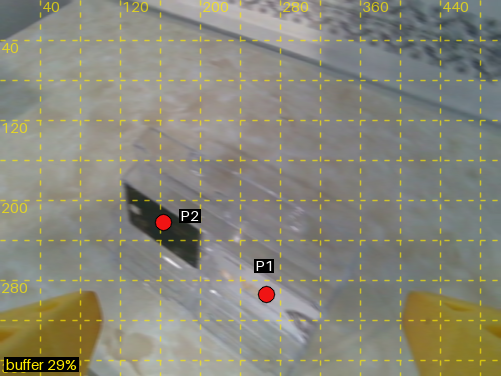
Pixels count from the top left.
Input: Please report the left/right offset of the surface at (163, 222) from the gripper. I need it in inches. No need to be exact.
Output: 3 to the left
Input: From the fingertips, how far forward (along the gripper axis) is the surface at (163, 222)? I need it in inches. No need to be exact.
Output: 6
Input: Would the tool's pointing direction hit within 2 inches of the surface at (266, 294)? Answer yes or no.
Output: no
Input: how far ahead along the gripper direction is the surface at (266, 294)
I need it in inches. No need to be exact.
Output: 4
